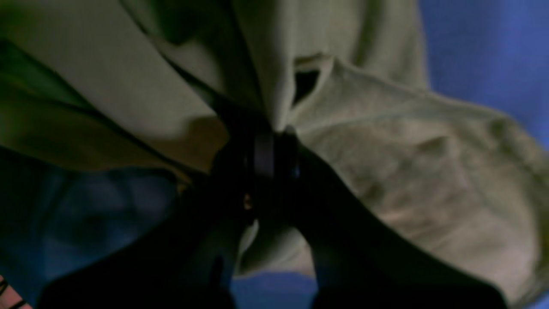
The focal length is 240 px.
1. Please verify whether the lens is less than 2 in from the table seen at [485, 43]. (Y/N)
N.
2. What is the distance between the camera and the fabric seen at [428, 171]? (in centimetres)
12 cm.
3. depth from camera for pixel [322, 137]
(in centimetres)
11 cm.
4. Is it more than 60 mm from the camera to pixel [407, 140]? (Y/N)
Y.
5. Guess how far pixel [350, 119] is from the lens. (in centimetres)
11 cm.
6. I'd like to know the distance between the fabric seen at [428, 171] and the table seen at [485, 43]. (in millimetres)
70 mm.
